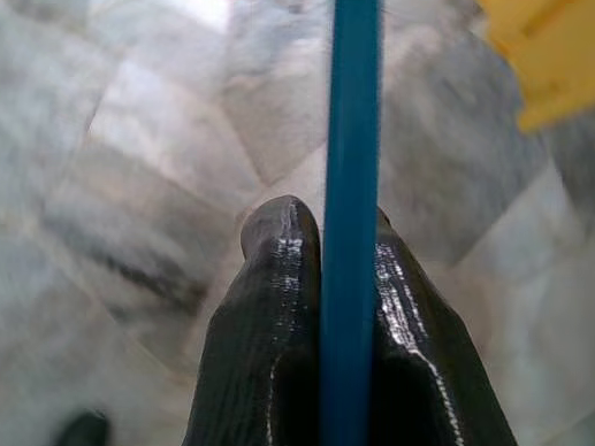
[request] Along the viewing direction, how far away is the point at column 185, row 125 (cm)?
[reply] About 74.5 cm from the camera.
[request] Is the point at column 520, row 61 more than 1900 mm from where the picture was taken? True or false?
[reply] false
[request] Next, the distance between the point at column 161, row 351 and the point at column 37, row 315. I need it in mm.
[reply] It comes to 174 mm.
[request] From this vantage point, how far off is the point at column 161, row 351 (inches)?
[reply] I'd estimate 25.9 in.
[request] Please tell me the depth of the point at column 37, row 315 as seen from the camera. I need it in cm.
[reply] The camera is 62.0 cm from the point at column 37, row 315.
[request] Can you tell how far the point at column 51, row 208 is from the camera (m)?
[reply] 0.655 m from the camera.
